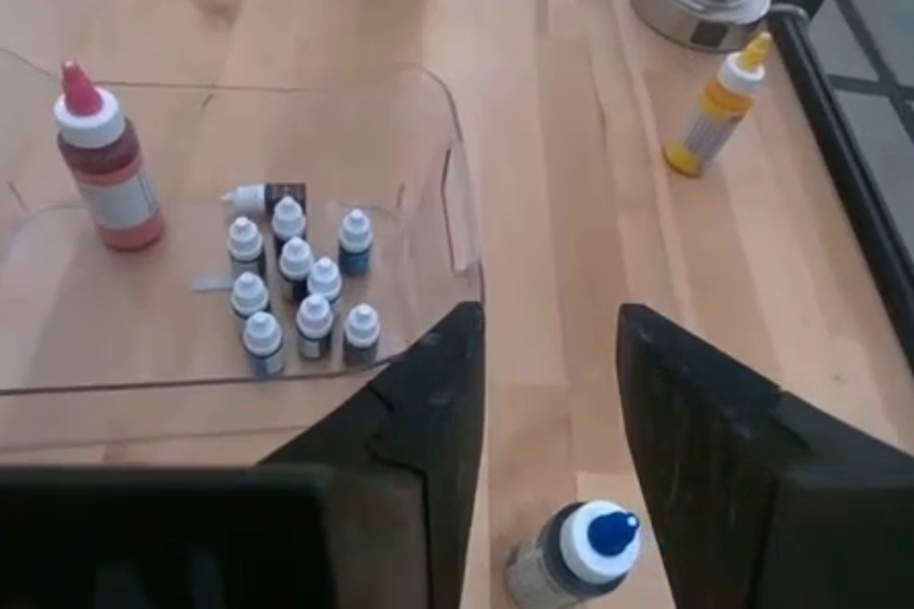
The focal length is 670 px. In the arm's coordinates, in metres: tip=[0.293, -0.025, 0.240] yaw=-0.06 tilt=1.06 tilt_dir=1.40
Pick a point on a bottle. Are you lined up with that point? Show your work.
Bottle: at (99, 140)
Spot straight below the gripper: below the image
Gap right in the image ≈ -0.168 m
Gap up in the image ≈ 0.175 m
Image right, in the arm's axes = (cos(yaw), sin(yaw)) = (cos(-0.06), sin(-0.06)) = (0.998, -0.060)
Image up, in the arm's axes = (-sin(yaw), cos(yaw)) = (0.060, 0.998)
Move = gap right · image right + gap up · image up = -0.168 · (0.998, -0.060) + 0.175 · (0.060, 0.998) = (-0.157, 0.185) m
Target = tip + move = (0.293, -0.025) + (-0.157, 0.185) = (0.136, 0.160) m
Length of the move = √((-0.157)² + 0.185²) = 0.243 m
Lined up (within 0.02 m)? 0.243 ≥ 0.02, so no
